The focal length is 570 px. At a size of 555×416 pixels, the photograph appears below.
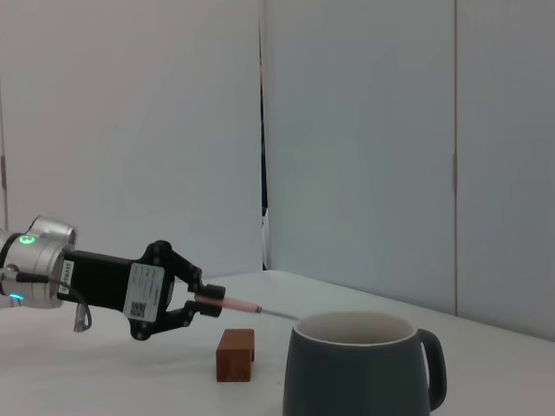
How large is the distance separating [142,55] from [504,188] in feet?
1.831

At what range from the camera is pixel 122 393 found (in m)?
0.477

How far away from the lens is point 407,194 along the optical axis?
74.3cm

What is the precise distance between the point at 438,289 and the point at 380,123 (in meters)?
0.234

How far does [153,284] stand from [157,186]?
416mm

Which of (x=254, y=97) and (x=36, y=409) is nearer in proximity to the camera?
(x=36, y=409)

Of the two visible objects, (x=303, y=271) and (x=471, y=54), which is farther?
(x=303, y=271)

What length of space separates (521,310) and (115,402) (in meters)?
0.430

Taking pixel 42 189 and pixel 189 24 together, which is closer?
pixel 42 189

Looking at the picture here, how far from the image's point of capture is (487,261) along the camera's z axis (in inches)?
25.73

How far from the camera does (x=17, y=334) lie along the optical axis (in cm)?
65.0

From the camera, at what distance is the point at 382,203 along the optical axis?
0.782 metres

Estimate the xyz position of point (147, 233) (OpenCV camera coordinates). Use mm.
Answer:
(-204, 41, 895)

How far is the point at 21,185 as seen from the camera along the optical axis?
2.607 ft

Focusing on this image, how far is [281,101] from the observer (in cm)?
95.4

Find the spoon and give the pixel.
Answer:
(246,307)

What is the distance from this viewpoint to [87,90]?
0.832 metres

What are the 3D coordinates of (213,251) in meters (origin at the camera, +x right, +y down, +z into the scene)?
(-0.108, 0.074, 0.957)
